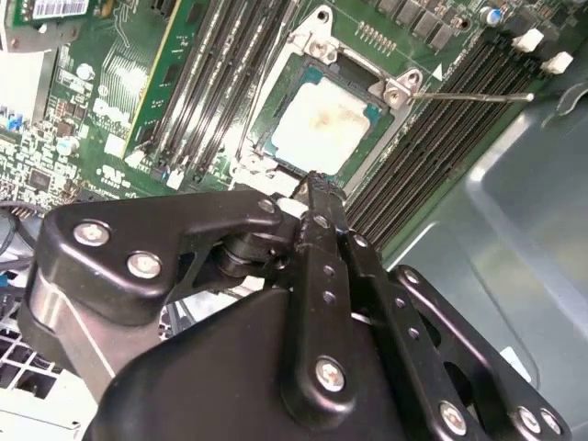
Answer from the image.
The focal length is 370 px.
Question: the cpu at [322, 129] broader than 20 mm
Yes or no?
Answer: yes

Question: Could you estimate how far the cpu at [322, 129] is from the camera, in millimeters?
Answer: 194 mm

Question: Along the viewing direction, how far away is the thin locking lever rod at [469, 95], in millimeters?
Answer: 188 mm

